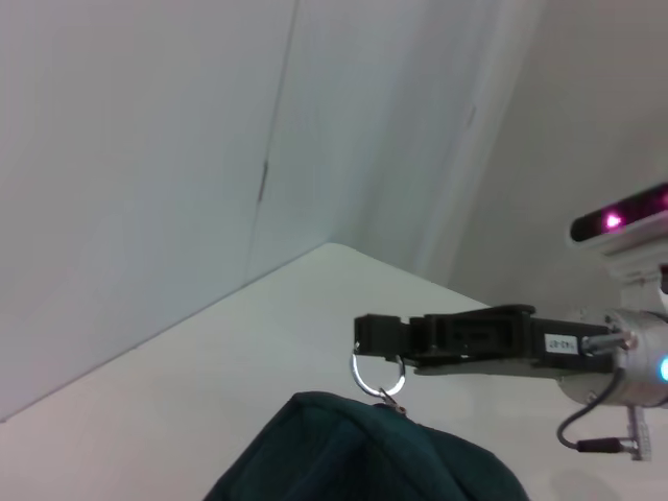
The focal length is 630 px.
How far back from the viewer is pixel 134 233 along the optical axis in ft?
1.659

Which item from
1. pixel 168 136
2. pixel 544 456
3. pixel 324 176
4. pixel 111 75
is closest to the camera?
pixel 111 75

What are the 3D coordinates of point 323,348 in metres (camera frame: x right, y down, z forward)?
(-0.005, 0.097, 0.649)

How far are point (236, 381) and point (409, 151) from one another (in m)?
0.600

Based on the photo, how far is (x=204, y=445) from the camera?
0.489 m

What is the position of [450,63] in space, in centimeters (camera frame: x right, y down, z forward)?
(20.1, -31.3, 104.8)

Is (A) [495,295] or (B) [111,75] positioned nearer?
(B) [111,75]

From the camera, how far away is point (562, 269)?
1.708m

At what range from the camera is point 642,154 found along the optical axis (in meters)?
1.576

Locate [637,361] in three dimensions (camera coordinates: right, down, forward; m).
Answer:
(0.181, 0.063, 0.375)

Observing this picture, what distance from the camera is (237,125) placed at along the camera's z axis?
573 millimetres

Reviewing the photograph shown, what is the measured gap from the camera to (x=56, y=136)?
401 millimetres

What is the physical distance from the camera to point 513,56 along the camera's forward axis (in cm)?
142.7

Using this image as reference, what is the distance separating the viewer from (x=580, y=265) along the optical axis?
1690 millimetres

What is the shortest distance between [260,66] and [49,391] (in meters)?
0.322

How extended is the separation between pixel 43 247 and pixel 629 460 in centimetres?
53.6

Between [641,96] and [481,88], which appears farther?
[641,96]

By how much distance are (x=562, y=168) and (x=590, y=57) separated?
0.270m

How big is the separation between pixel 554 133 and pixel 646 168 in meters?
0.236

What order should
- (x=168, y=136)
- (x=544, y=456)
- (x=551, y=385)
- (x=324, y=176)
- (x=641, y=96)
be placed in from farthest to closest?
(x=641, y=96) → (x=324, y=176) → (x=551, y=385) → (x=544, y=456) → (x=168, y=136)

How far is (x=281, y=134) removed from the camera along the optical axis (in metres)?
0.649

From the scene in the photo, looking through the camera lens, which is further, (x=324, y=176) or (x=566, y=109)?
(x=566, y=109)

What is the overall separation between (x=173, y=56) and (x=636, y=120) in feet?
4.596
